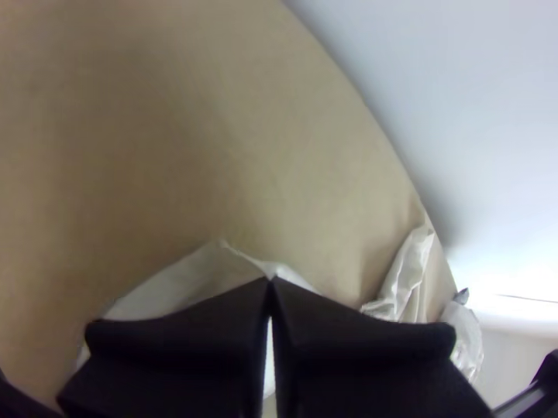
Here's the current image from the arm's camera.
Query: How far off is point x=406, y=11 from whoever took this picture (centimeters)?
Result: 22.3
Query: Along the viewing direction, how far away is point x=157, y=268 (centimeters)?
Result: 14.3
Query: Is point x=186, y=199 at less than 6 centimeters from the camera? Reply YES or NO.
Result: NO.
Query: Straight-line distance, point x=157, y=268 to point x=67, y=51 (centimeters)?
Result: 14.4
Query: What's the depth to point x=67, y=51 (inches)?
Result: 3.8
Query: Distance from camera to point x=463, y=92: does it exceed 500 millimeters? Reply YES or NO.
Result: NO.
